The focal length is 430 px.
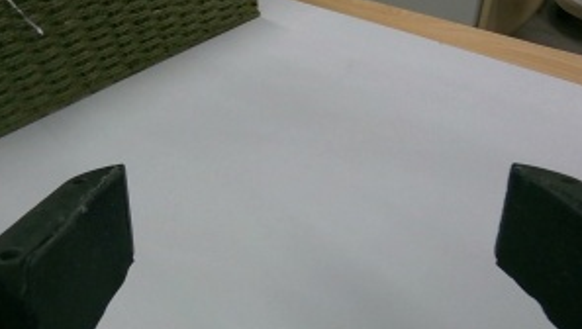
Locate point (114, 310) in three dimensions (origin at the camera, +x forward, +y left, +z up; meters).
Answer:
(0.250, 0.105, -0.087)

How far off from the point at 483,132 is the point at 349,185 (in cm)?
12.4

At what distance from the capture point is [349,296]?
0.25 metres

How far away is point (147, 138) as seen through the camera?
0.37 m

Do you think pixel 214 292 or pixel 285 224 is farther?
pixel 285 224

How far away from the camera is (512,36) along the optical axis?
169.4 centimetres

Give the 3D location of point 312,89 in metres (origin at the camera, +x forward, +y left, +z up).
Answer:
(0.413, -0.021, 0.073)

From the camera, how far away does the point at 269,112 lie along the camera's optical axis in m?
0.39

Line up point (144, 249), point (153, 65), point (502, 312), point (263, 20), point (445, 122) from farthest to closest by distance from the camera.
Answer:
1. point (263, 20)
2. point (153, 65)
3. point (445, 122)
4. point (144, 249)
5. point (502, 312)

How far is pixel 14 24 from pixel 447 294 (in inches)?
15.71

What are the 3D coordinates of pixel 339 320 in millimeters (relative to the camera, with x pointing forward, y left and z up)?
(238, -27, -86)

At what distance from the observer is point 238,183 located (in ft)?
1.06

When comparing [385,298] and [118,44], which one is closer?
[385,298]

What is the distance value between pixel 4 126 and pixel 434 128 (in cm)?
38.7

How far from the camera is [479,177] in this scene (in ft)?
1.02

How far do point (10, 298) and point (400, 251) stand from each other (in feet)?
0.78

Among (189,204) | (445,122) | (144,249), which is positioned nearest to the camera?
(144,249)

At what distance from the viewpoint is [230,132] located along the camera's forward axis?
1.220ft

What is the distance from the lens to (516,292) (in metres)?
0.24

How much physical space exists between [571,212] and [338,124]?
0.29m

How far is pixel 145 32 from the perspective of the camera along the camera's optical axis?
0.45 metres

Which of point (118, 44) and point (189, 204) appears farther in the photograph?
point (118, 44)

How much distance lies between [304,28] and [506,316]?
0.38m
